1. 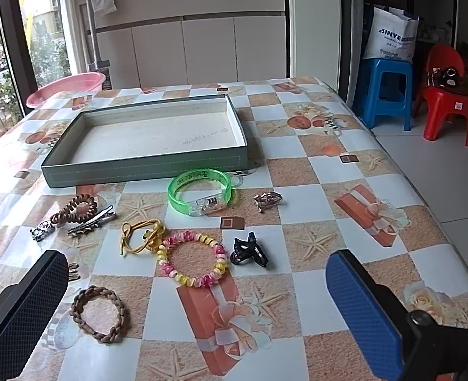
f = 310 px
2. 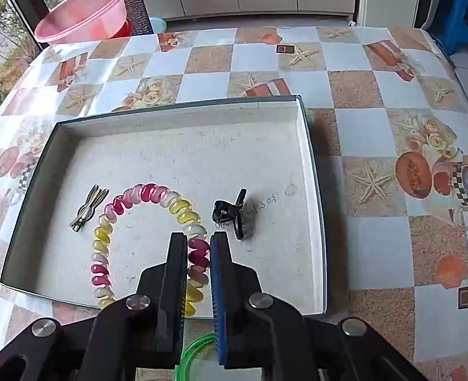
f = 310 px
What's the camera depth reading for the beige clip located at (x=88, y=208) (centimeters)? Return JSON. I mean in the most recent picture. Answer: {"estimate_cm": 29}
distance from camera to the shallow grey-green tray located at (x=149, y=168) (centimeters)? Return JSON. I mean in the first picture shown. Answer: {"estimate_cm": 39}
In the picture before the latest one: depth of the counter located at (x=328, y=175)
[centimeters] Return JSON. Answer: {"estimate_cm": 39}
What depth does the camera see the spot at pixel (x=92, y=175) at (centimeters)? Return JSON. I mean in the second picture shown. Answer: {"estimate_cm": 32}
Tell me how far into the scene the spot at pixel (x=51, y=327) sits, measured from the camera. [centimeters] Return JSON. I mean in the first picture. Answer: {"estimate_cm": 21}
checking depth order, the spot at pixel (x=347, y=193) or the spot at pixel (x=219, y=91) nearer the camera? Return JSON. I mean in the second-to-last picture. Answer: {"estimate": "spot at pixel (x=347, y=193)"}
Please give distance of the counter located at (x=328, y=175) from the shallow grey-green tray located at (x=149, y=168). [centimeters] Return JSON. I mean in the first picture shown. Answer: {"estimate_cm": 24}
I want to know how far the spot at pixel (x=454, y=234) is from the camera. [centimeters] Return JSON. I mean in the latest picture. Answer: {"estimate_cm": 23}
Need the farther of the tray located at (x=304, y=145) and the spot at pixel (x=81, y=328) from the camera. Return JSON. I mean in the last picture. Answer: {"estimate": "tray located at (x=304, y=145)"}
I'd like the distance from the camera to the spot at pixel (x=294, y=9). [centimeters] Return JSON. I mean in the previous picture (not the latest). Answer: {"estimate_cm": 132}
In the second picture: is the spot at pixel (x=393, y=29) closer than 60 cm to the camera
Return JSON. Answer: {"estimate": true}
